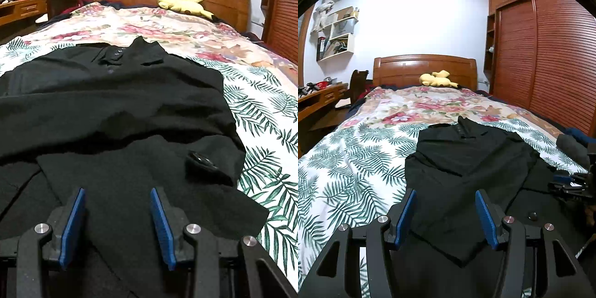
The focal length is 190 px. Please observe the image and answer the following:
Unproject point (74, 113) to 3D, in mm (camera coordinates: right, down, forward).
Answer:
(-71, -35, 176)

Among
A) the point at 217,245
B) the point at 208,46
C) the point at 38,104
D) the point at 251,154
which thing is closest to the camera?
the point at 217,245

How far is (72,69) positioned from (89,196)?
0.274 meters

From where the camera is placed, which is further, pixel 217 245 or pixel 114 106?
pixel 114 106

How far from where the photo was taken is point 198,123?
213 mm

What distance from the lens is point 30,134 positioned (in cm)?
15.8

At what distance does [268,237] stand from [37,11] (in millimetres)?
1910

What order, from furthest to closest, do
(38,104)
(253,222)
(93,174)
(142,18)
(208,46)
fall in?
(142,18) → (208,46) → (38,104) → (93,174) → (253,222)

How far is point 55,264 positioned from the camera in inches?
2.24

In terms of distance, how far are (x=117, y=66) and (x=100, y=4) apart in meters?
1.314

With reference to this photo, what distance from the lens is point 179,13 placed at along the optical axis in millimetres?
1181

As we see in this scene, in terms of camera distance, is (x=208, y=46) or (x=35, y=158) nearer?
(x=35, y=158)

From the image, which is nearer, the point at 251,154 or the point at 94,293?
the point at 94,293

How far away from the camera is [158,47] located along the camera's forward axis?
0.439 meters

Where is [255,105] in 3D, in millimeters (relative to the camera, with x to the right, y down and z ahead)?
(205, -80, 323)

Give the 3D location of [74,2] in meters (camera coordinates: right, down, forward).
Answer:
(-0.524, -1.137, 1.097)

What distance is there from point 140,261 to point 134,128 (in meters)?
0.119

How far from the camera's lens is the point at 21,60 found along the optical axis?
399 millimetres

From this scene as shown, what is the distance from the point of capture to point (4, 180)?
12.9 centimetres

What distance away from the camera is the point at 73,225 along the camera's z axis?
3.19 inches

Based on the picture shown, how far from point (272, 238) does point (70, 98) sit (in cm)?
24.5

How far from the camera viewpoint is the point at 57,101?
181mm

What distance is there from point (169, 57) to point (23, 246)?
16.34 inches
